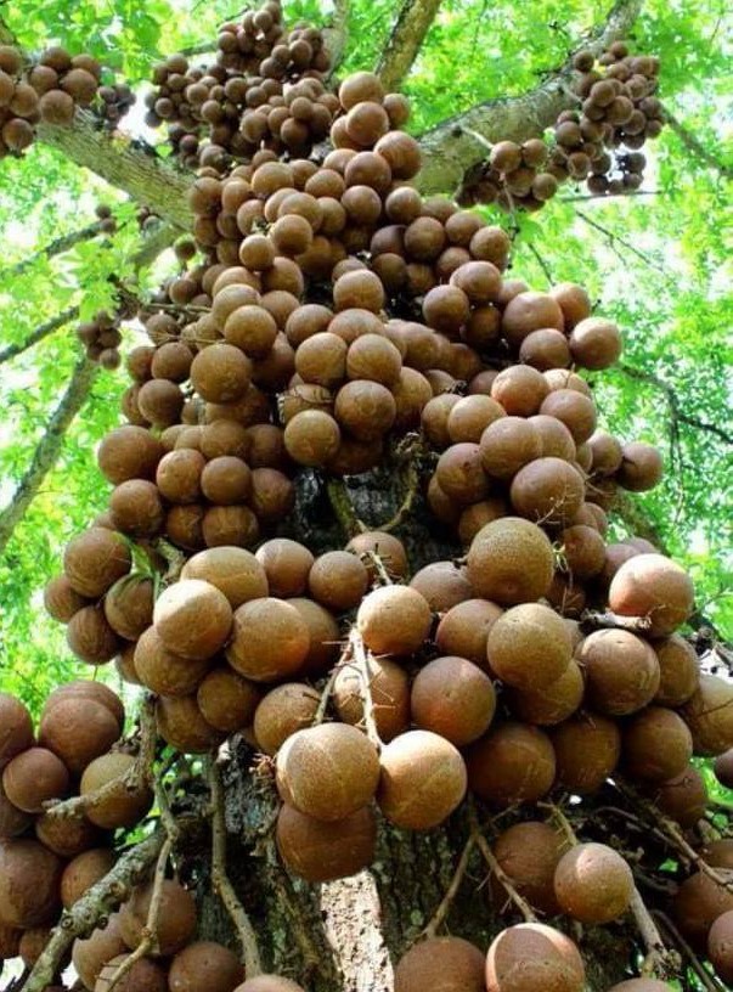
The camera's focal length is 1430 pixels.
The spot at pixel (401,385) closer than 220 centimetres to the lens? Return a boolean.
false
Who is nearer to the camera, the spot at pixel (637,833) or the large brown fruit seen at (327,771)?
the large brown fruit seen at (327,771)
Measure how far the spot at pixel (401,385) and the large brown fruit seen at (327,771) are from each other. Use cm. No need to be exact. Say it as you would aloud.
one hundred fifteen centimetres
How far would I have to move to get from the spot at pixel (637,833) to the thin twig seen at (225,881) in a straight line? Use cm. No need to be exact. Say it as you would aloud.
eighty-nine centimetres
Give an estimate of the distance between the spot at pixel (253,697) and the spot at pixel (441,338). Use cm. No need to be exact. Say it as you would aloud.
one hundred twenty-one centimetres
Now determine: the spot at pixel (441,338) or the thin twig seen at (225,881), which is farther from the camera?
the spot at pixel (441,338)
is the spot at pixel (253,697) further away than 500 centimetres from cam
Return a boolean.
false
